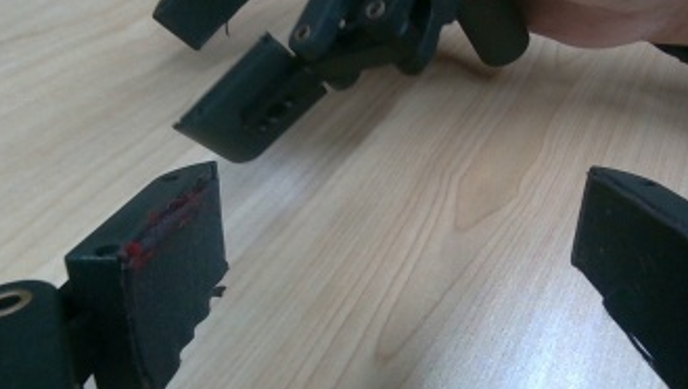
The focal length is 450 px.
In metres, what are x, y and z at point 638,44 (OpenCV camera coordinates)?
(0.174, -0.088, 0.257)

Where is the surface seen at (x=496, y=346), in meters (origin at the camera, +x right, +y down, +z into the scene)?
(0.050, 0.050, 0.149)

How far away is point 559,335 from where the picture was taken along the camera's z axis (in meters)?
0.152

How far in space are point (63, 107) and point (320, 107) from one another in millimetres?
110

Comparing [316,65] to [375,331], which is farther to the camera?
[375,331]

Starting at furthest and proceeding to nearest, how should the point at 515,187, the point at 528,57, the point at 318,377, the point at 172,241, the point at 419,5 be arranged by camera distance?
the point at 528,57
the point at 515,187
the point at 318,377
the point at 419,5
the point at 172,241

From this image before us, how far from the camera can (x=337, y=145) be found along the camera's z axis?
0.194 m

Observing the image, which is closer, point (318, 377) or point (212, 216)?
point (212, 216)

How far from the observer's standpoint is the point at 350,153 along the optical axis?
0.192m

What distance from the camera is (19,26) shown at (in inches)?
8.81

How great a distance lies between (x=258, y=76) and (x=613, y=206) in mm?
89

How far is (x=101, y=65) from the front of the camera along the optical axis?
0.211 meters

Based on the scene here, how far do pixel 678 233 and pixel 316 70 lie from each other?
85mm

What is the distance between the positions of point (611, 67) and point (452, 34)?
89mm

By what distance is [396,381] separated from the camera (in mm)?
140

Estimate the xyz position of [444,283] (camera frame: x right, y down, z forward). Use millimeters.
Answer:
(36, 31, 161)

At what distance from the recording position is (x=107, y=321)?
0.220 ft

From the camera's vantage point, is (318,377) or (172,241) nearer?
(172,241)

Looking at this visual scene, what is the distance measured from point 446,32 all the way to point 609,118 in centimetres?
9.6

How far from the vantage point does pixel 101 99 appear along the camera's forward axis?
0.199 m

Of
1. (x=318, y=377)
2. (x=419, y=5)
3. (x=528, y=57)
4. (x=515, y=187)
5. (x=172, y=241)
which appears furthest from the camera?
(x=528, y=57)

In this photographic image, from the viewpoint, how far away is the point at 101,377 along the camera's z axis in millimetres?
70

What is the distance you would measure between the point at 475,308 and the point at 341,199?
6.3 cm
